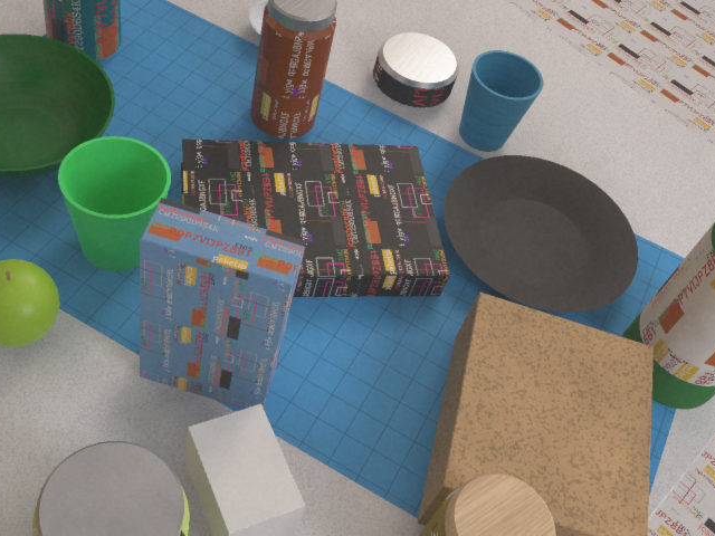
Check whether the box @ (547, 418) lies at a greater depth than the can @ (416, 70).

no

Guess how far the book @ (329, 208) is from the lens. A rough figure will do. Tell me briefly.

The camera is 75 cm from the book @ (329, 208).

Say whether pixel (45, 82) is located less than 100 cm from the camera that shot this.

yes

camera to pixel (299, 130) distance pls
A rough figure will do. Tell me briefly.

83 cm.

